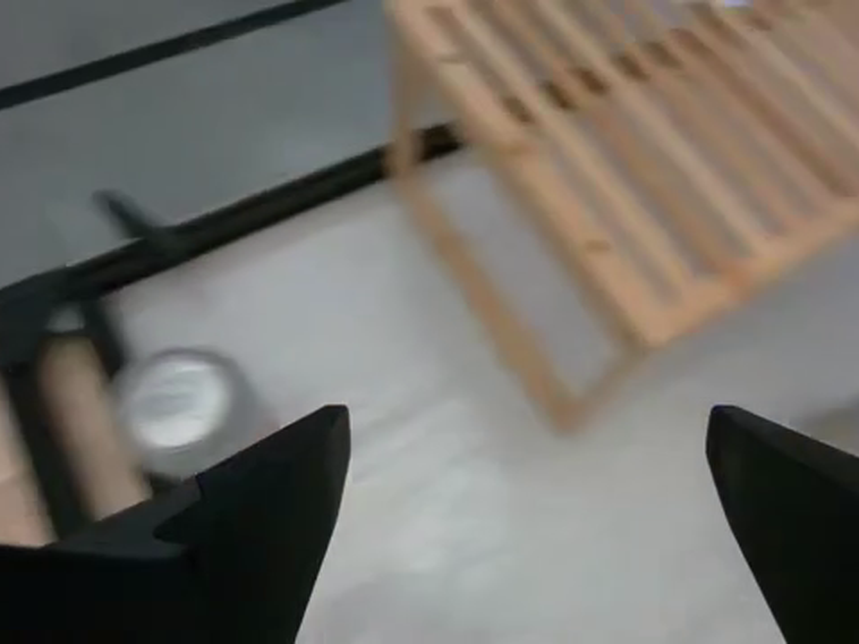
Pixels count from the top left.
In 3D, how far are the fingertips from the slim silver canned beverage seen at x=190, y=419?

8.2 inches

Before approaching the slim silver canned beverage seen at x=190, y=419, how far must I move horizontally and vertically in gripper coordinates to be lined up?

left 5.5 inches and down 2.9 inches

